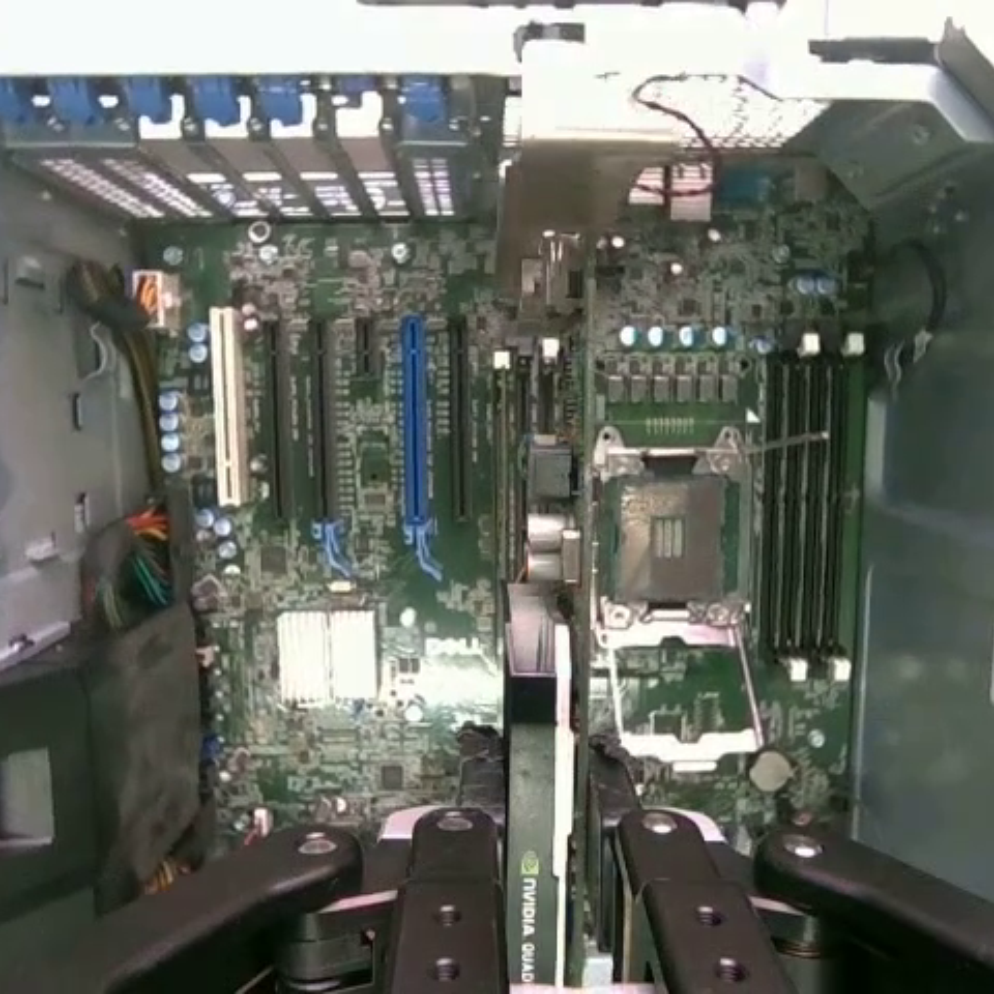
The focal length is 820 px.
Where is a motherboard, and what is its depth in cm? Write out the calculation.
Pixel: (392, 440)
Opposite edges: (198, 543), (857, 499)
Size in the image = sqrt((857 - 198)^2 + (543 - 499)^2) = 660 px
Actual size: about 30.4 cm
Distance = focal length * actual size / size in the image = 820 * 30.4 / 660 = 37.8 cm
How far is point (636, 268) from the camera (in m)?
0.363
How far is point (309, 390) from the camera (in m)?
0.361
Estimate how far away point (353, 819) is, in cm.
39.1
